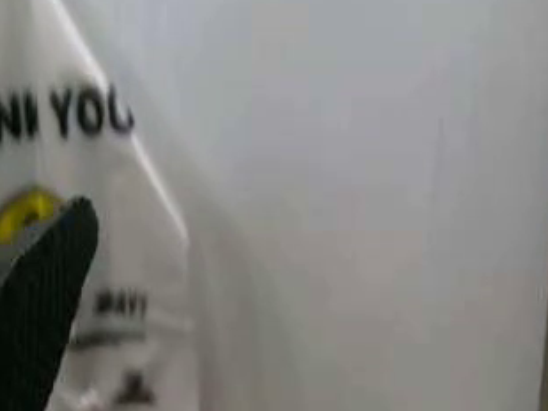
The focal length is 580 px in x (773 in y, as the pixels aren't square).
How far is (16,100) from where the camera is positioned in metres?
0.526

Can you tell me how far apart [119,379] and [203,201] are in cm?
15.5

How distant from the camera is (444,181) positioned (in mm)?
561

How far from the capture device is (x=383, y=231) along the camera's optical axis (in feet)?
1.872

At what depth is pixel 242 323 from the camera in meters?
0.590

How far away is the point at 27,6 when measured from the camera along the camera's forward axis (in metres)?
0.518

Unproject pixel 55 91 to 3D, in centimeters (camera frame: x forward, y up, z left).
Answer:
(51.3, 7.7, 19.5)

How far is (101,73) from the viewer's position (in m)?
0.506

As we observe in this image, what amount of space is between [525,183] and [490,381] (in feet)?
0.532

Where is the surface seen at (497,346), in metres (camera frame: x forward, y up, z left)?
(0.596, -0.110, -0.232)

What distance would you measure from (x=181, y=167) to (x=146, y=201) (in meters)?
0.055

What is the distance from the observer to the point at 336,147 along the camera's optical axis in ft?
1.818

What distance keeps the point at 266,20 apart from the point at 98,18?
15.5cm

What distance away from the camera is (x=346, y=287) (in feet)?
1.911

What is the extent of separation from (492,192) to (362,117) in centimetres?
14.1

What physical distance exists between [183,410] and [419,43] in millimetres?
340

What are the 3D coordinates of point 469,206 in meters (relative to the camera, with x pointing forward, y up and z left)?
(0.566, -0.001, -0.192)

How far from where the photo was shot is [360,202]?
0.565m
